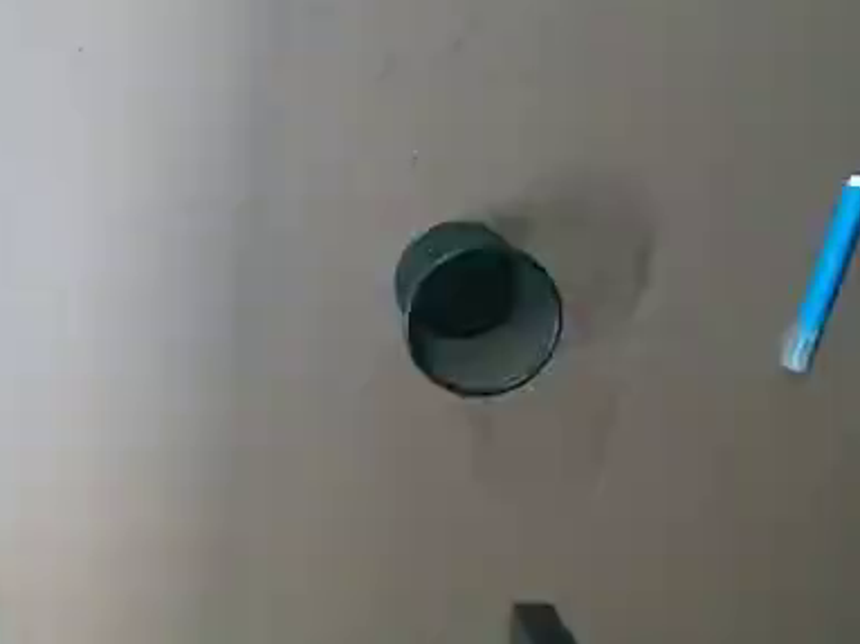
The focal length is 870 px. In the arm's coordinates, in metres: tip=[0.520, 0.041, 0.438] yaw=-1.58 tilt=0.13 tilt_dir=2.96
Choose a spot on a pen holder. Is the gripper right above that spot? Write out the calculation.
Pen holder: at (479, 310)
Where the gripper would land: (308, 233)
Error right in the picture ≈ 0.108 m
Error up in the picture ≈ -0.045 m
Picture right, in the arm's axes = (cos(yaw), sin(yaw)) = (cos(-1.58), sin(-1.58)) = (-0.009, -1.000)
Picture up, in the arm's axes = (-sin(yaw), cos(yaw)) = (1.000, -0.009)
Move = error right × picture right + error up × picture up = 0.108 × (-0.009, -1.000) + (-0.045) × (1.000, -0.009) = (-0.046, -0.108) m
New position = tip + move = (0.520, 0.041) + (-0.046, -0.108) = (0.474, -0.067) m
Distance to move = √((-0.046)² + (-0.108)²) = 0.117 m
Lined up (within 0.02 m)? 0.117 ≥ 0.02, so no
